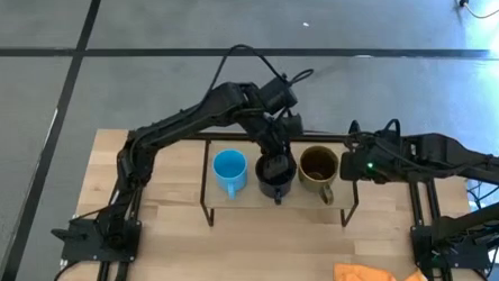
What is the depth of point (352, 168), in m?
0.779
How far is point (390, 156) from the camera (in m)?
0.673
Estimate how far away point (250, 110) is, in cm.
69.3
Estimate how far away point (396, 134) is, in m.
0.780
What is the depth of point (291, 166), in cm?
86.1
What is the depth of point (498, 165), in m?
0.637
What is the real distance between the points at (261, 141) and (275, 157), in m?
0.053
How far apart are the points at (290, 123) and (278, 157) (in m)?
0.083
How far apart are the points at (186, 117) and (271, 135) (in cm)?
18.8
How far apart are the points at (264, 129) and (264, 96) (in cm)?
7.6
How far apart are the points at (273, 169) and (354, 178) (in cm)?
18.2
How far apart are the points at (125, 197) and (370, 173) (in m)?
0.557
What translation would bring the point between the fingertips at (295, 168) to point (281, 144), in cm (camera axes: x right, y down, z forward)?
-3.6, -4.5, -8.9
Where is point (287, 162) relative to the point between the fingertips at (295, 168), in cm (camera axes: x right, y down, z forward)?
-2.4, -0.4, -10.7
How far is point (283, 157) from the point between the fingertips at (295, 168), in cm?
11.8
